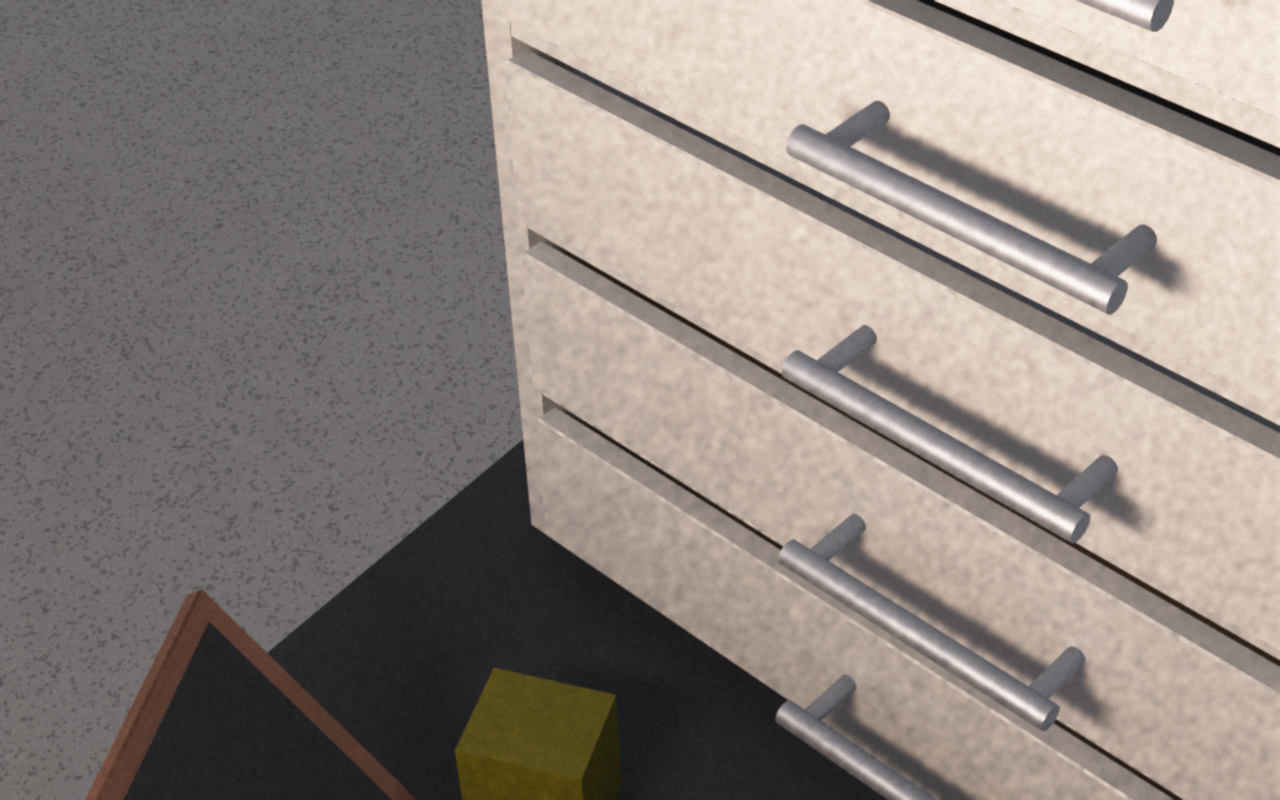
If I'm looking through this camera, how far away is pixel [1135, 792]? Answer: Roughly 767 millimetres.
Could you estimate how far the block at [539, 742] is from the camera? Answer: Roughly 834 millimetres.
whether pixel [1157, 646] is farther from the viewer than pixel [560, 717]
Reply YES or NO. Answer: NO.
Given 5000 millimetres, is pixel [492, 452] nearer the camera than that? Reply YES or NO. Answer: YES.
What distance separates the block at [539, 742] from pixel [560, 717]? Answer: Roughly 15 millimetres.
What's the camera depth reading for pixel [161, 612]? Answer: Roughly 2160 millimetres.
